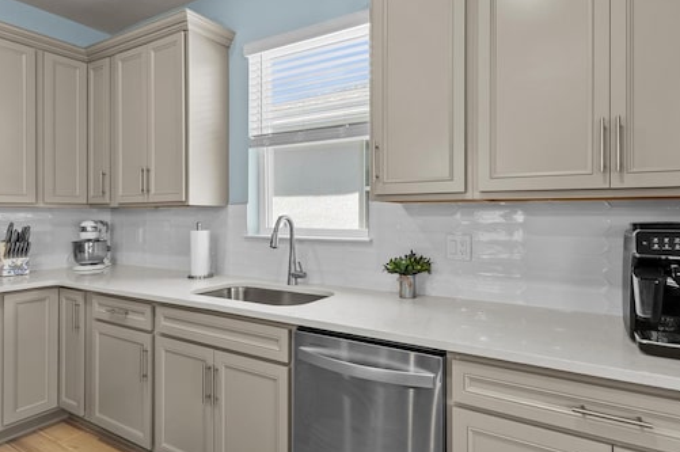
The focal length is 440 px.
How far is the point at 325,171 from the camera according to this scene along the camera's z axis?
2.56m

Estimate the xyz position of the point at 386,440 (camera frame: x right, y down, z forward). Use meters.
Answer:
(0.16, 0.74, 1.52)

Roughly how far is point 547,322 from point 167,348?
5.84ft

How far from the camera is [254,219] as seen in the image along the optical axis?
9.31 ft

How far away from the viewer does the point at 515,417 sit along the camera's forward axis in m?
1.30

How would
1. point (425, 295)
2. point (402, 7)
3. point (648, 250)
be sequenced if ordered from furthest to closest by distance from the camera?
point (425, 295) > point (402, 7) > point (648, 250)

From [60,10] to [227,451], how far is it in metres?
3.23

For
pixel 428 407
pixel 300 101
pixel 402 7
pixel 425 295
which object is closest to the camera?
pixel 428 407

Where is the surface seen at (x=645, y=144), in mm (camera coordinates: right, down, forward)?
(975, -259, 1308)

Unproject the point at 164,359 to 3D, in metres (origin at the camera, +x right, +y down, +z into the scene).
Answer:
(-0.87, 0.66, 2.28)

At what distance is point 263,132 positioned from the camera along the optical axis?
9.05 feet

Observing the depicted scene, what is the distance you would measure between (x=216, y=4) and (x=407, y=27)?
1.76 meters

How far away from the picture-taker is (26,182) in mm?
2996

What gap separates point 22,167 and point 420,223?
260cm

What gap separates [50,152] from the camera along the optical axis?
312 cm

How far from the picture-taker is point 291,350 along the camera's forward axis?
1794mm

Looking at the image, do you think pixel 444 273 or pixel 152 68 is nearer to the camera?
pixel 444 273

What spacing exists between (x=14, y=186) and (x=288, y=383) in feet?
7.70

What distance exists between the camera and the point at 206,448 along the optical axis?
211cm

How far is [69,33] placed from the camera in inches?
136

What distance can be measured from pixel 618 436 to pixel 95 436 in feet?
9.15
